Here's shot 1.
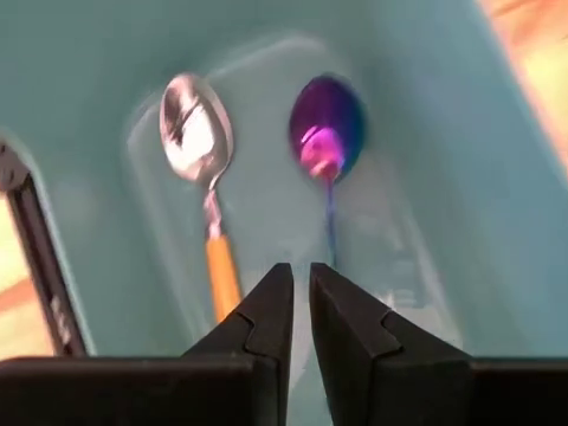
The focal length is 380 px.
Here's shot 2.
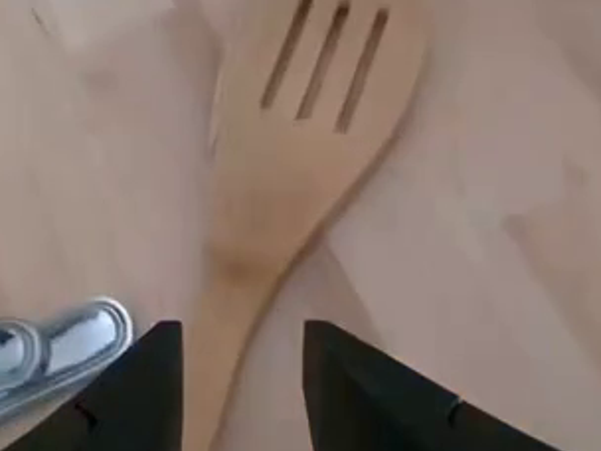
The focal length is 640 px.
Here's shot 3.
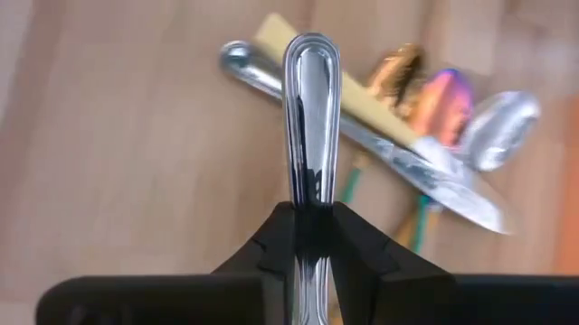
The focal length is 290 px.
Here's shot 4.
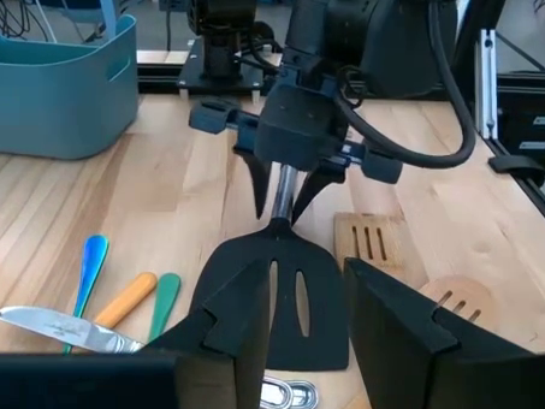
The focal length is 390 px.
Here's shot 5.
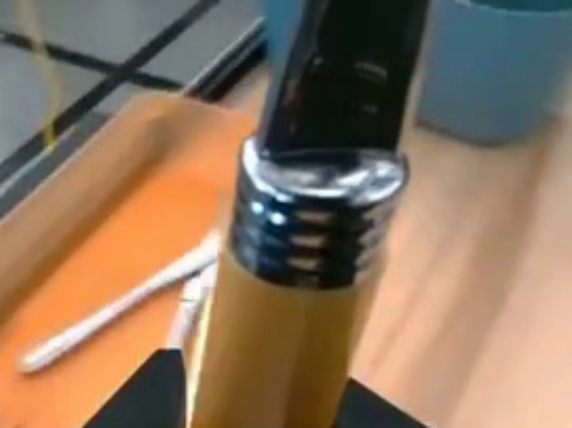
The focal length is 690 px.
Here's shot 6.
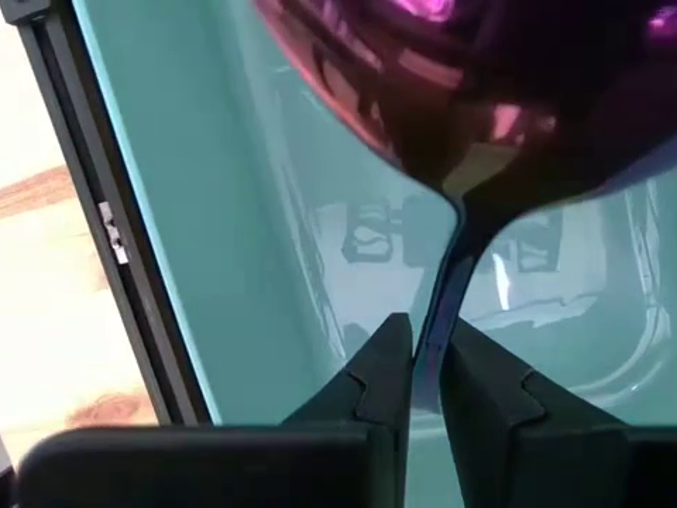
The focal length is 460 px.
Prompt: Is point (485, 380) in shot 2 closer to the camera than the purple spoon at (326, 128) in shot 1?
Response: yes

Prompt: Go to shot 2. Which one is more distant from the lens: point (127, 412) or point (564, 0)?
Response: point (564, 0)

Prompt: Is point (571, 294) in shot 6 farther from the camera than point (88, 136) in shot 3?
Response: yes

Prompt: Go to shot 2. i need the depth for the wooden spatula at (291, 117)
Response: about 20.4 centimeters

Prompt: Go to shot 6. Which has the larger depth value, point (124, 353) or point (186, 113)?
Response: point (124, 353)

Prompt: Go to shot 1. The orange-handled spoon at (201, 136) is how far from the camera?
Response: about 22.5 centimeters

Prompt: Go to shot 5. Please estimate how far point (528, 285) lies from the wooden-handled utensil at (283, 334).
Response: about 42.9 centimeters

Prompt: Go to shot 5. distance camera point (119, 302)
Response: about 43.9 centimeters

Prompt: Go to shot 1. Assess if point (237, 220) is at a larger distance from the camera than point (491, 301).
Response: yes

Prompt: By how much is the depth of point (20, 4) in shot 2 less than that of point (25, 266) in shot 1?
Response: 3.8 centimeters

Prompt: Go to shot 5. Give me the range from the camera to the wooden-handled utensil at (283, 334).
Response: about 6.7 centimeters

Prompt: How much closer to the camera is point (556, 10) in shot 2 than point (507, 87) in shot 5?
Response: 29.6 centimeters

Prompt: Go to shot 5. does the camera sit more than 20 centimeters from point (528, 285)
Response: yes

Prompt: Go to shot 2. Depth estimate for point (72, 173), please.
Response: about 19.5 centimeters

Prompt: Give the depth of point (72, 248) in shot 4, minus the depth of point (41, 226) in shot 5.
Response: -9.5 centimeters

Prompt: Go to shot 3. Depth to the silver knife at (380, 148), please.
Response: about 17.5 centimeters

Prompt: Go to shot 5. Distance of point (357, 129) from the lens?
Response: about 6.1 centimeters

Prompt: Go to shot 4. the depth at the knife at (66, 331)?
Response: about 26.8 centimeters

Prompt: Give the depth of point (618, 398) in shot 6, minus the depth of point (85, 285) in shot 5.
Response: -27.5 centimeters

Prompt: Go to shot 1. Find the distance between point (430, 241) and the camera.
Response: about 21.3 centimeters

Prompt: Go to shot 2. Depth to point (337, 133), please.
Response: about 20.3 centimeters

